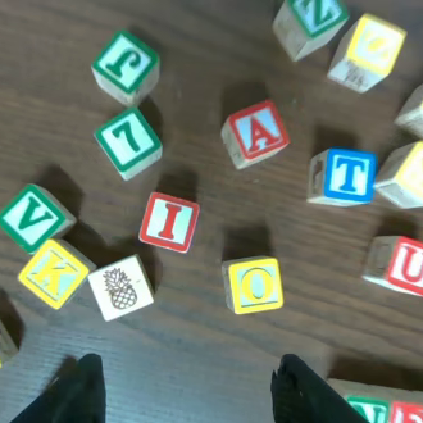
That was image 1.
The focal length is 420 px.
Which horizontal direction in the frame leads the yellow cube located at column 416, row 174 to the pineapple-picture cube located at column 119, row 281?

Left.

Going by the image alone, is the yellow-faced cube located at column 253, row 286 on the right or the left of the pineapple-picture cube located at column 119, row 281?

Right.

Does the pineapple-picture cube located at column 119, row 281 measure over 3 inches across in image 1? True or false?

False.

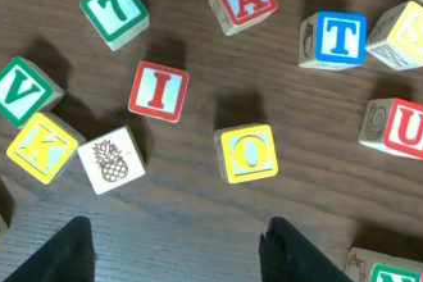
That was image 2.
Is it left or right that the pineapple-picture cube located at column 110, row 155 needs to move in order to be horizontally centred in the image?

Right.

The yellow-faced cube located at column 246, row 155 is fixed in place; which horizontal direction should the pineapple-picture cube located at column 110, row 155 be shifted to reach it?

Right.

